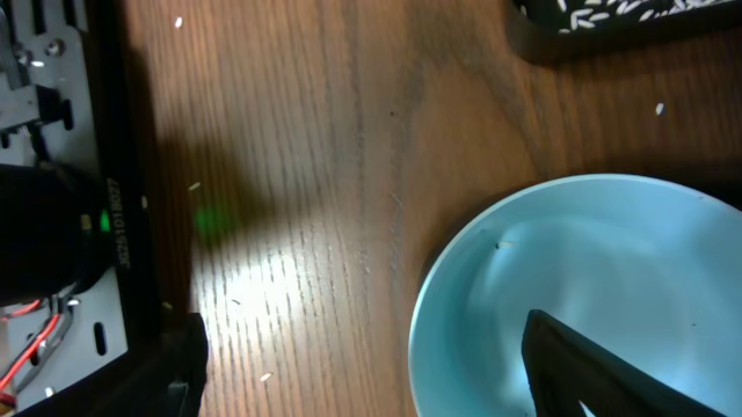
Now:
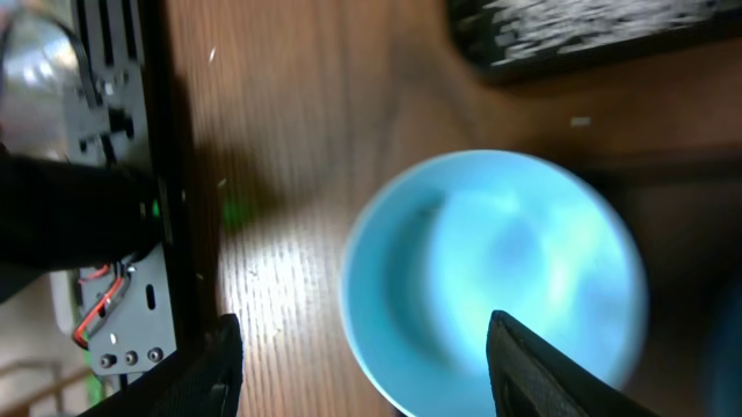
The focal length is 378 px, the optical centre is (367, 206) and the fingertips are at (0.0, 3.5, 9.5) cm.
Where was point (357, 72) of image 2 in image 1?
[368, 43]
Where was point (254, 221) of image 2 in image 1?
[237, 235]
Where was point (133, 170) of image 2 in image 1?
[73, 170]
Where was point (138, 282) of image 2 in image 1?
[83, 319]
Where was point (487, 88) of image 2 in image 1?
[536, 67]
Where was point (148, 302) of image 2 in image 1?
[97, 346]
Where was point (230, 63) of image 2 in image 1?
[202, 31]
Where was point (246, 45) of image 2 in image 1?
[223, 9]
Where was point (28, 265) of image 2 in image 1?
out of view
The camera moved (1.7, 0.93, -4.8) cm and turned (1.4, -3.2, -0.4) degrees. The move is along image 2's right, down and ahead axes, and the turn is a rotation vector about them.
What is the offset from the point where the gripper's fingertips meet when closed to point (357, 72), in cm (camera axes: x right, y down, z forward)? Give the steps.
Match in image 1: (368, 43)
Lens distortion: small
Without the rotation = (368, 43) rotated by (-1.4, 3.2, 0.4) degrees = (390, 54)
Shift in x = 390 − 357 = 33 px
Pixels from centre = 390 − 367 = 23 px
Depth = (focal length × move right − pixels from centre × move ahead) ÷ shift = (378 × 1.7 − 23 × (-4.8)) ÷ 33 = (642.6 − (-110.4)) ÷ 33 = 753 ÷ 33 = 22.8 cm
Right of the camera = (x − centre x) × depth ÷ focal length = (357 − 367) × 22.8 ÷ 378 = -0.6 cm
Down from the camera = (y − centre y) × depth ÷ focal length = (72 − 206) × 22.8 ÷ 378 = -8.1 cm
From the fingertips = (right, down, depth) − fingertips = (-0.6, -8.1, 22.8) − (0.0, 3.5, 9.5) = (-0.6, -11.6, 13.3) cm
If I closed now, would that point be between the fingertips? no
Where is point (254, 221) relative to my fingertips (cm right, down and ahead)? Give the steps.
Match in image 1: (237, 235)
Lens distortion: small
Without the rotation = (237, 235) rotated by (-1.4, 3.2, 0.4) degrees = (260, 243)
Shift in y = 243 − 221 = 22 px
Pixels from centre = 243 − 206 = 37 px
Depth = (focal length × move down − pixels from centre × move ahead) ÷ shift = (378 × 0.93 − 37 × (-4.8)) ÷ 22 = (351.54 − (-177.6)) ÷ 22 = 529.14 ÷ 22 = 24.1 cm
Right of the camera = (x − centre x) × depth ÷ focal length = (254 − 367) × 24.1 ÷ 378 = -7.2 cm
Down from the camera = (y − centre y) × depth ÷ focal length = (221 − 206) × 24.1 ÷ 378 = 1.0 cm
From the fingertips = (right, down, depth) − fingertips = (-7.2, 1.0, 24.1) − (0.0, 3.5, 9.5) = (-7.2, -2.5, 14.6) cm
If I closed now, would that point be between the fingertips? no
